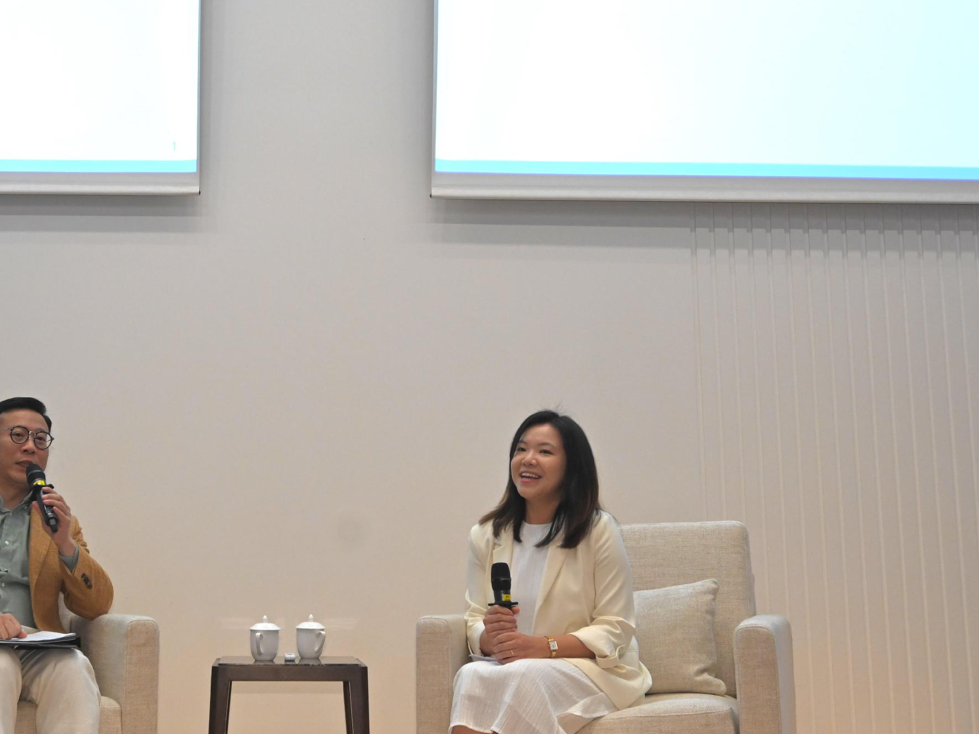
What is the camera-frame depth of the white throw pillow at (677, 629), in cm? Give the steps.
Edges: (674, 585), (688, 692)
Physical size across the view ≈ 23.1 cm
Size in pixels = √((688 - 674)² + (692 - 585)²) = 108 px
Focal length ≈ 1380 px
Depth = focal length · physical size / size in pixels = 1380 · 23.1 / 108 = 295.2 cm
